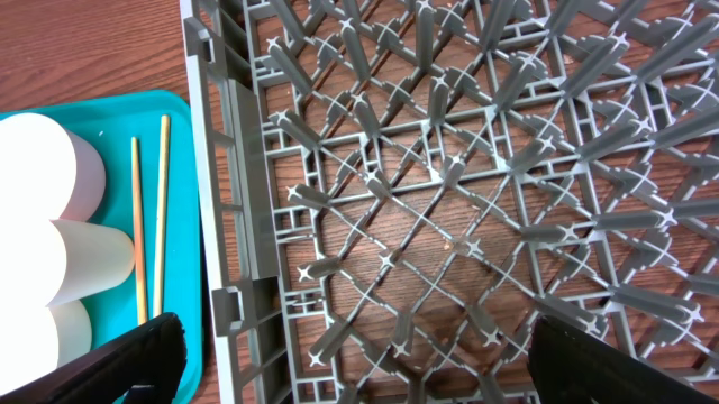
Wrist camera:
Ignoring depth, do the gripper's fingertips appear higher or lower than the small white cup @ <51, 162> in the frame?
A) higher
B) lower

B

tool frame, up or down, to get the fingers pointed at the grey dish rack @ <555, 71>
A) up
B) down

A

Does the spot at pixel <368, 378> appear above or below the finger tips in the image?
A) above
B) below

B

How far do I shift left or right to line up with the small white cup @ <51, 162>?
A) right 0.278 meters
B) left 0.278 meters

B

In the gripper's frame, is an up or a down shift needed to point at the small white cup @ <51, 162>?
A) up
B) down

B

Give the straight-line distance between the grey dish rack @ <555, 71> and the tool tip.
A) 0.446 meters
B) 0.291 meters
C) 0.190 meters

B

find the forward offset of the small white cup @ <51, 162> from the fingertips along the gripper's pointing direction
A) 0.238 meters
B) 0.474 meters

A

